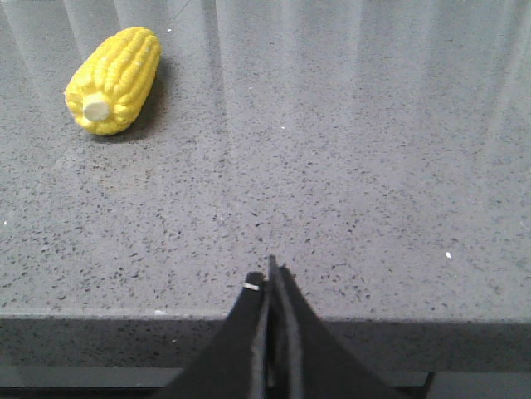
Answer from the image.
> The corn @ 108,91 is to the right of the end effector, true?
no
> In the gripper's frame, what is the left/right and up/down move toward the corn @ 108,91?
left by 104 mm / up by 37 mm
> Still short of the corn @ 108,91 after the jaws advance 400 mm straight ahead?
no
